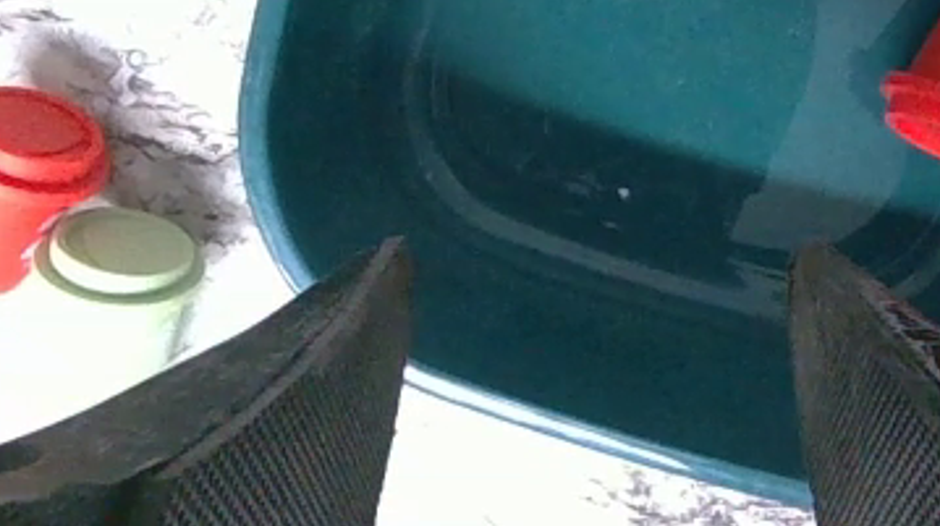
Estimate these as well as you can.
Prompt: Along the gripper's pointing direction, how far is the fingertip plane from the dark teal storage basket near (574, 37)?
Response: About 8.8 centimetres, forward only.

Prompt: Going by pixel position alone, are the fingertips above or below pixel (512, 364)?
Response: In the camera image, the fingertips are above pixel (512, 364).

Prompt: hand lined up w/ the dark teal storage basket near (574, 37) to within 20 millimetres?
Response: no

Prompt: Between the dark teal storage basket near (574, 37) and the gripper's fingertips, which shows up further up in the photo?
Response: The dark teal storage basket near (574, 37) is further up in the photo.

